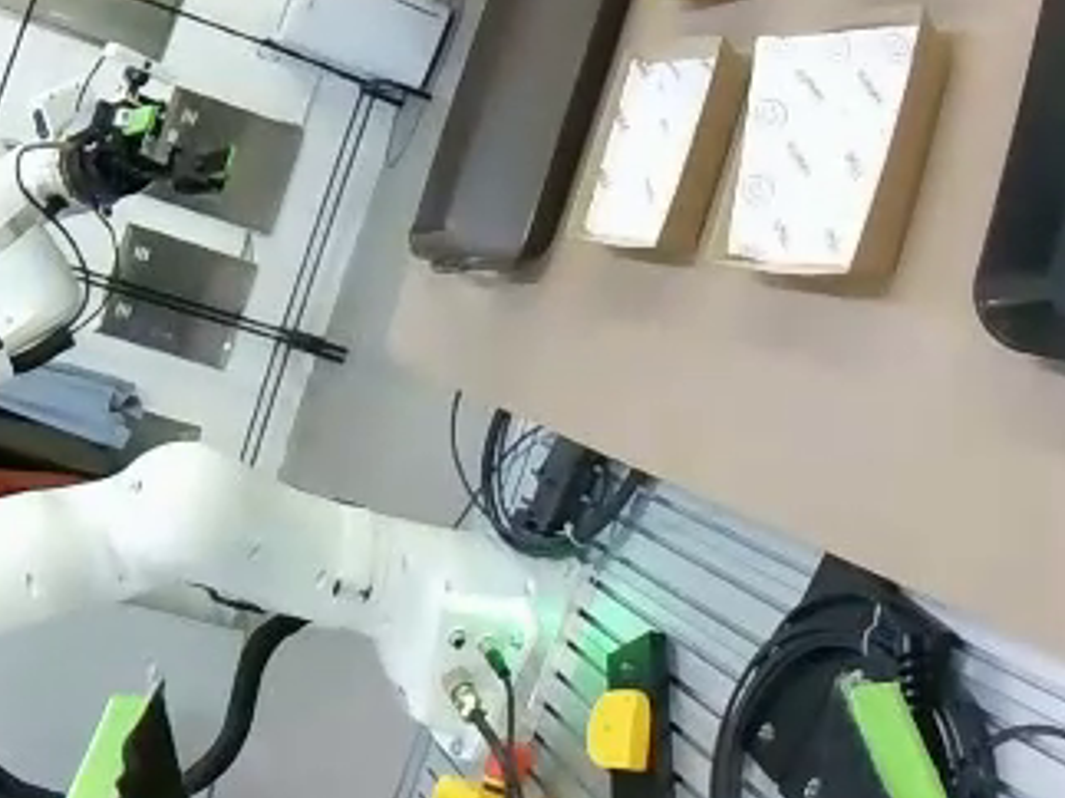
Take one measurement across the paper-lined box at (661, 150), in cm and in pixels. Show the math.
Real size ≈ 14.4 cm
Edges: (631, 249), (694, 44)
Size in the image = √((694 − 631)² + (249 − 44)²) = 214 px
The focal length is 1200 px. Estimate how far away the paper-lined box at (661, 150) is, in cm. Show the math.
Distance = focal length × real size / size in the image = 1200 × 14.4 / 214 = 80.7 cm
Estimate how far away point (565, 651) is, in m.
1.004
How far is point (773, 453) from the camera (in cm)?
60.7
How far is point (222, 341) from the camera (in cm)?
441.8
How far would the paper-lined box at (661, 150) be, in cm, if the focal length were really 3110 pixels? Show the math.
Distance = focal length × real size / size in the image = 3110 × 14.4 / 214 = 209.3 cm
